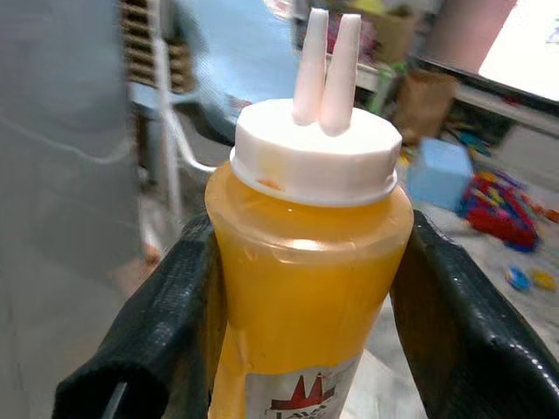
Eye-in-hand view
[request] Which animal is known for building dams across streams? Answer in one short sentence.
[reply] Beavers are known for building dams across streams.
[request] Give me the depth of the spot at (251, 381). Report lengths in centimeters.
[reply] 8.9 cm
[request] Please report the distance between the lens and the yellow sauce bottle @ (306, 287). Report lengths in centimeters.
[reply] 6.8 cm
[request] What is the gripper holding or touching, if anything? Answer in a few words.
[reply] A yellow squeeze bottle
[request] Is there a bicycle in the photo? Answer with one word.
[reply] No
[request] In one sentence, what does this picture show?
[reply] A squeeze bottle of yellow contents with a white two-nozzle cap sits between black gripper fingers, with a blurry, cluttered room behind it.
